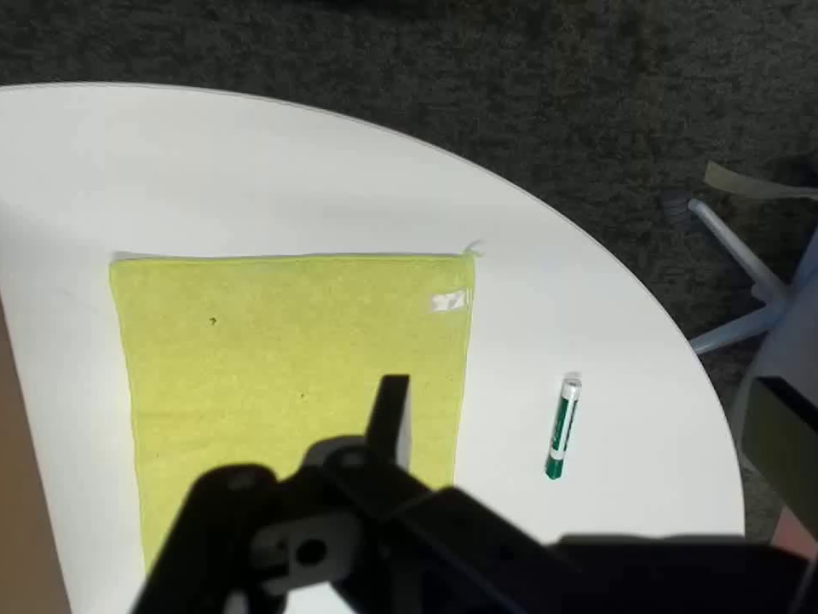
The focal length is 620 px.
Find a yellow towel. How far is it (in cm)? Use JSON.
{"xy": [264, 338], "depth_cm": 58.6}
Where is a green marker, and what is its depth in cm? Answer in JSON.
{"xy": [571, 385], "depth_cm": 67.5}
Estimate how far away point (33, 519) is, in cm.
58.2
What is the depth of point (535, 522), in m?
0.745
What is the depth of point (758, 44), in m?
1.332
